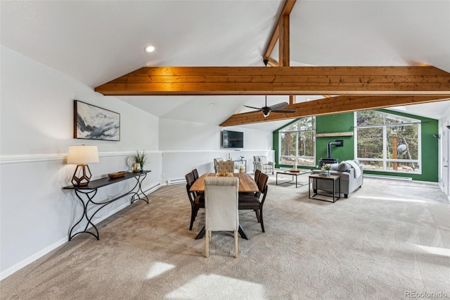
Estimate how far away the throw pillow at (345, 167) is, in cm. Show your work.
Edge pixels: (337, 168), (351, 168)
Actual size ≈ 37.3 cm
Apparent size = 351 − 337 = 14 px
Focal length ≈ 190 px
Depth = focal length × actual size / apparent size = 190 × 37.3 / 14 = 506.2 cm
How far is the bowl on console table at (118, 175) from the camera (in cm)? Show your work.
Edge pixels: (108, 176), (126, 172)
Actual size ≈ 32.7 cm
Apparent size = √((126 − 108)² + (176 − 172)²) = 18 px
Depth = focal length × actual size / apparent size = 190 × 32.7 / 18 = 345.2 cm
